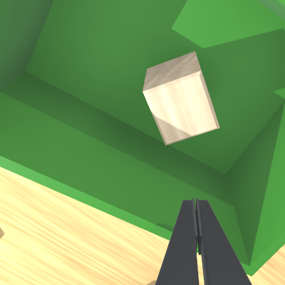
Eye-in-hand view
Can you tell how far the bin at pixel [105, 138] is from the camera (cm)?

Close to 19.7 centimetres.

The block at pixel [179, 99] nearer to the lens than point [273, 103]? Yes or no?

Yes

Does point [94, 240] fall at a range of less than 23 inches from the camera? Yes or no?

Yes

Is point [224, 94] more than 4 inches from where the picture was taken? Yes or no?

Yes

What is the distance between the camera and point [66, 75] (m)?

0.212 metres or so.

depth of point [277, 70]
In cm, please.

Its depth is about 20.1 centimetres.

